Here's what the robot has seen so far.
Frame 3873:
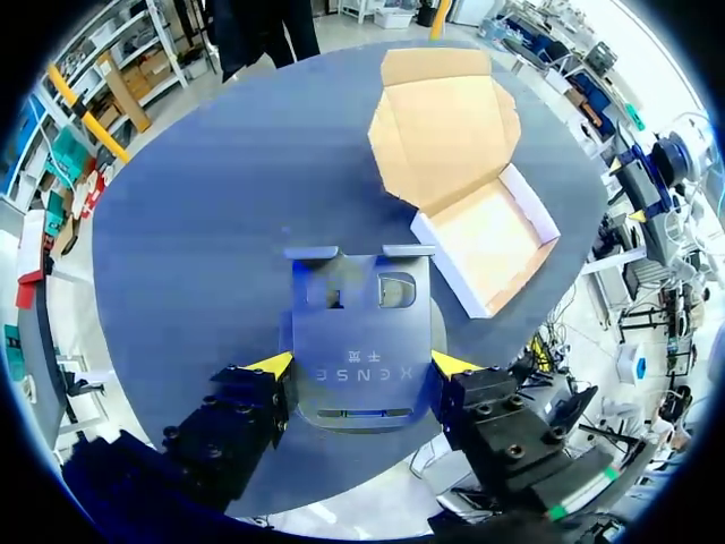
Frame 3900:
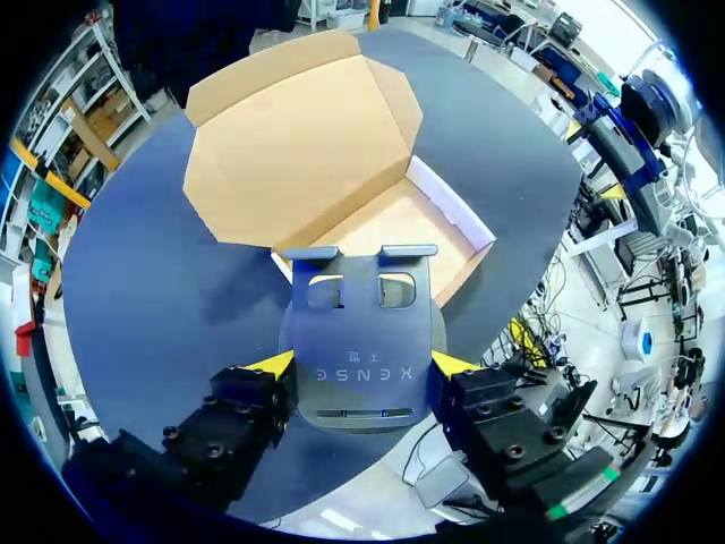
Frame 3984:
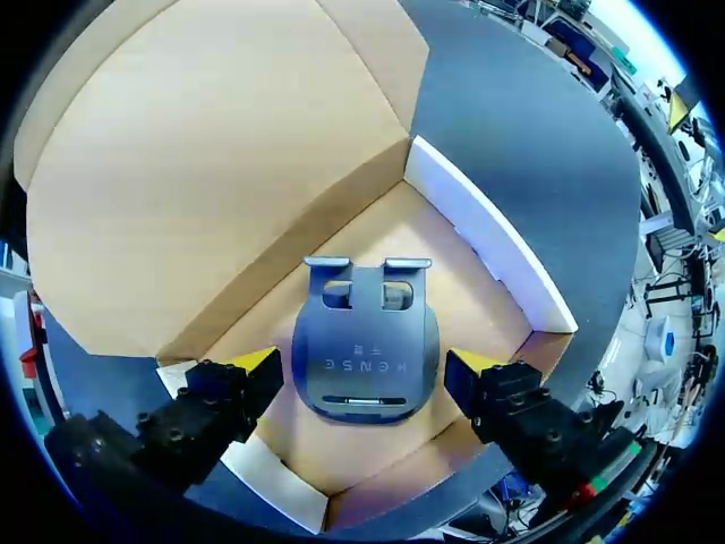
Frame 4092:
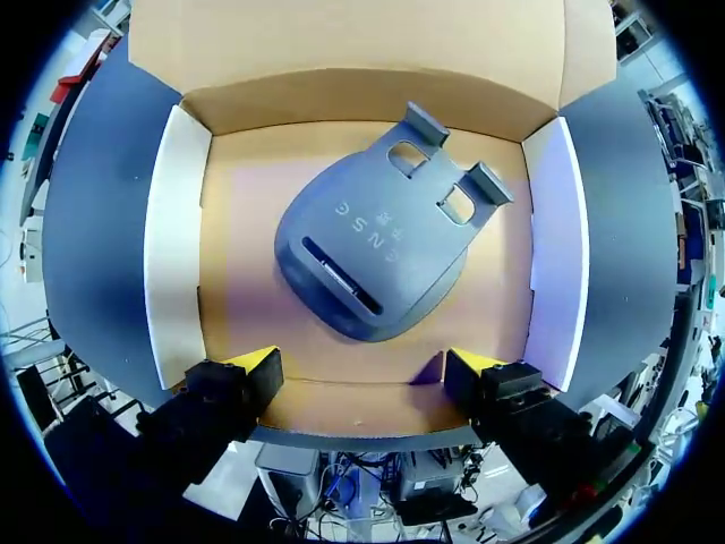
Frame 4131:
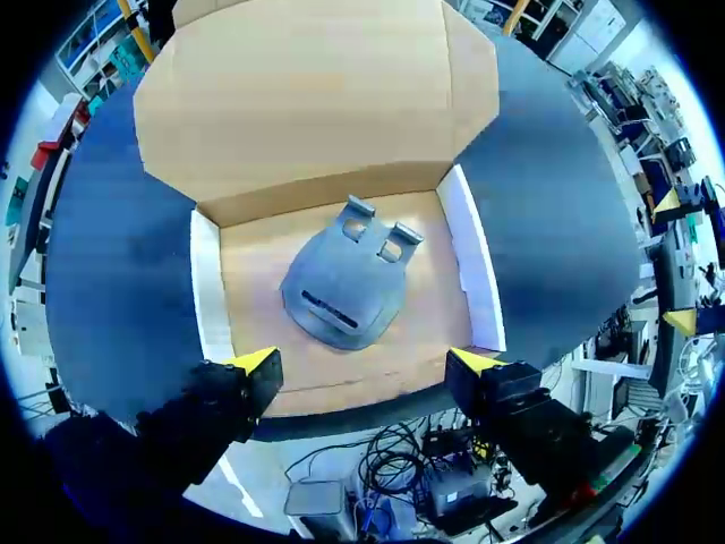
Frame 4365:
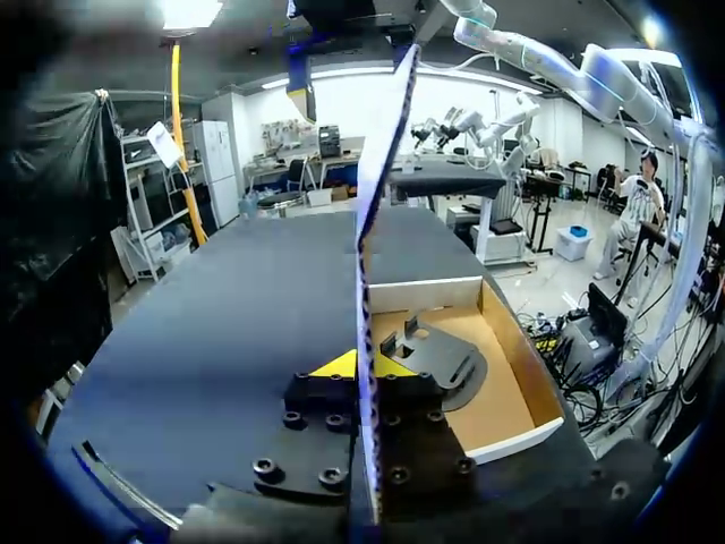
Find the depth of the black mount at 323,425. Judging by eye, the black mount at 323,425 is 63 mm from the camera.
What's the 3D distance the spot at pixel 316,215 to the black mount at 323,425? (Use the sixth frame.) The spot at pixel 316,215 and the black mount at 323,425 sit about 675 mm from each other.
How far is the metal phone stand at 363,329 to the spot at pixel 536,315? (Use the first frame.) The estimated distance from the spot at pixel 536,315 to the metal phone stand at 363,329 is 321 mm.
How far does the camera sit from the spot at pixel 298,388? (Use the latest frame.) The z-distance from the camera to the spot at pixel 298,388 is 75 mm.
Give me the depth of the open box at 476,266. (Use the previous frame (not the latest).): The camera sees the open box at 476,266 at a depth of 154 mm.
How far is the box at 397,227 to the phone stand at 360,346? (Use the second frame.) The actual distance between the box at 397,227 and the phone stand at 360,346 is close to 204 mm.
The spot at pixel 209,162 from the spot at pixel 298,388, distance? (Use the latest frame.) The Euclidean distance from the spot at pixel 209,162 to the spot at pixel 298,388 measures 4272 mm.
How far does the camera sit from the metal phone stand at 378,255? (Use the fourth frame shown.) The camera is separated from the metal phone stand at 378,255 by 85 mm.
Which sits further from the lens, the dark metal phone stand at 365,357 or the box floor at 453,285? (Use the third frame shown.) For the box floor at 453,285 versus the dark metal phone stand at 365,357, the deeper object is the box floor.
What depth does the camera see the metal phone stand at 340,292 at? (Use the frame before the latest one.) The distance between the lens and the metal phone stand at 340,292 is 153 mm.
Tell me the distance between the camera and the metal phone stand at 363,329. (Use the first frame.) The metal phone stand at 363,329 is at a depth of 99 mm.
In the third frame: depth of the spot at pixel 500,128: The estimated depth of the spot at pixel 500,128 from the camera is 156 mm.
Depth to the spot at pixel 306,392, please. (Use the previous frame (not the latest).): In camera coordinates, the spot at pixel 306,392 has a depth of 151 mm.
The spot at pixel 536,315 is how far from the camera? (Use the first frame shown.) The spot at pixel 536,315 sits 285 mm from the camera.
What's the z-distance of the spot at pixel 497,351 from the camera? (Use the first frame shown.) The estimated depth of the spot at pixel 497,351 from the camera is 269 mm.
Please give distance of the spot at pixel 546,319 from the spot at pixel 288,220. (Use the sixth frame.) The distance of the spot at pixel 546,319 from the spot at pixel 288,220 is about 1452 mm.
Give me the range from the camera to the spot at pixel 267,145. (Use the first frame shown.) In camera coordinates, the spot at pixel 267,145 has a depth of 304 mm.
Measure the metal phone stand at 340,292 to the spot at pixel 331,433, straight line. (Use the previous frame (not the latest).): The estimated distance from the spot at pixel 331,433 to the metal phone stand at 340,292 is 118 mm.
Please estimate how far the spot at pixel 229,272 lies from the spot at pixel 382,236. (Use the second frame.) Measured point to point, the spot at pixel 229,272 and the spot at pixel 382,236 are 184 mm apart.
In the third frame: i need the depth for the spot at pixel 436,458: The distance between the lens and the spot at pixel 436,458 is 100 mm.
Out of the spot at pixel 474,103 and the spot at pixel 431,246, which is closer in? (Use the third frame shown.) Looking at the spot at pixel 474,103 and the spot at pixel 431,246, what sits nearer the lens is the spot at pixel 431,246.
